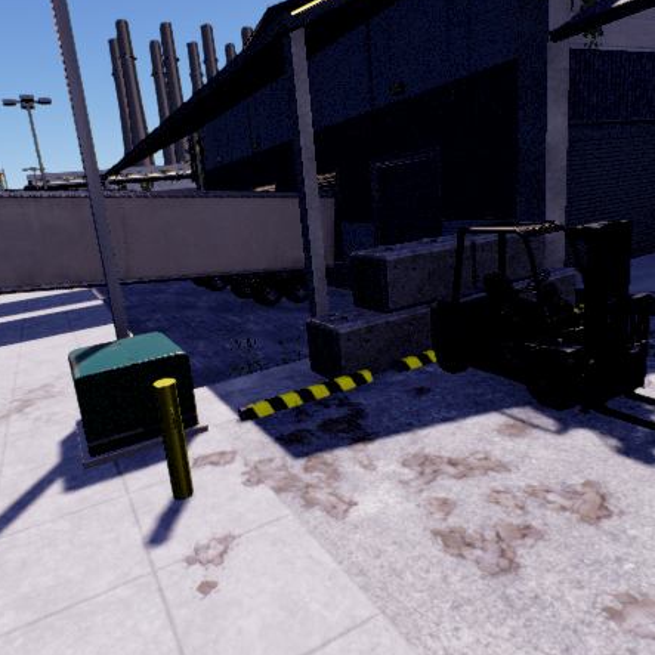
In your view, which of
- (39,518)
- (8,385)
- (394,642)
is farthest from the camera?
(8,385)

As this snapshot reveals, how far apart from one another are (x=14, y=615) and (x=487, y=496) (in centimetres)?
403

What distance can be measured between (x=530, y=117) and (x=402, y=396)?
738 cm

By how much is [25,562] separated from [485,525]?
154 inches

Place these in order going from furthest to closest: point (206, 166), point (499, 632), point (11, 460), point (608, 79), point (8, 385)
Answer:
point (206, 166) > point (608, 79) > point (8, 385) > point (11, 460) > point (499, 632)

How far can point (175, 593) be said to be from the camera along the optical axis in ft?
11.3

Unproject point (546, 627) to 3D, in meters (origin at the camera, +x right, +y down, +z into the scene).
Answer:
(1.39, 1.94, 3.29)

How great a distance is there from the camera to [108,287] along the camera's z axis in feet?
21.4

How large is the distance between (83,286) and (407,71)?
11199 millimetres

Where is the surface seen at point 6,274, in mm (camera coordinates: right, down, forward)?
(-8995, -1493, 12281)

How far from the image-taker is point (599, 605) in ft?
11.3

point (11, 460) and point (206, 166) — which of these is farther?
point (206, 166)

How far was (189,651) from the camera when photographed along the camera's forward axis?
3.00 metres

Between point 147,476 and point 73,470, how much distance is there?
38.6 inches

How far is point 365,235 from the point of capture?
54.5 feet

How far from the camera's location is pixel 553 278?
1004cm

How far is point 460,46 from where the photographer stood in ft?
38.8

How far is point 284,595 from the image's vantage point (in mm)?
3408

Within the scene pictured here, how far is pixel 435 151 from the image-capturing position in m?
13.6

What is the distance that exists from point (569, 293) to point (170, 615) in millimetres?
9768

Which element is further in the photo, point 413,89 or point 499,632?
point 413,89

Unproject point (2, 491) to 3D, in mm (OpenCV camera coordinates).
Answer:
(-3555, 1788, 4843)

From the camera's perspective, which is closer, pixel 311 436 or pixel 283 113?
pixel 311 436
